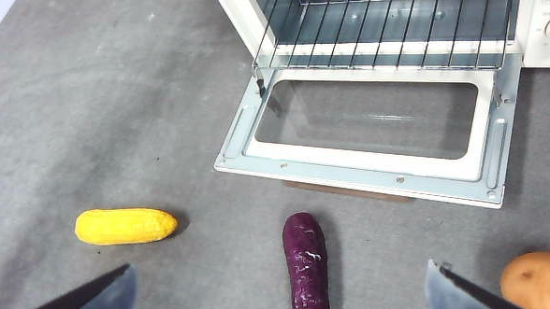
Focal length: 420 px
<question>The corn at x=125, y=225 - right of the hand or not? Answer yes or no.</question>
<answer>no</answer>
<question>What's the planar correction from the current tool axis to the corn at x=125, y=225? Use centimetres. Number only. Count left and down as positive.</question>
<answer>+18.3, +13.6</answer>
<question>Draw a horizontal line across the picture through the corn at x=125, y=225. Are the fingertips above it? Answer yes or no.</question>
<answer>no</answer>
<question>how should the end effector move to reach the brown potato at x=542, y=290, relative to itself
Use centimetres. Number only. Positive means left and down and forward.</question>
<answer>-18.3, +10.3, +14.2</answer>
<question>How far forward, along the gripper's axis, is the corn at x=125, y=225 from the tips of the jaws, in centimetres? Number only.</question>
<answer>32.0</answer>
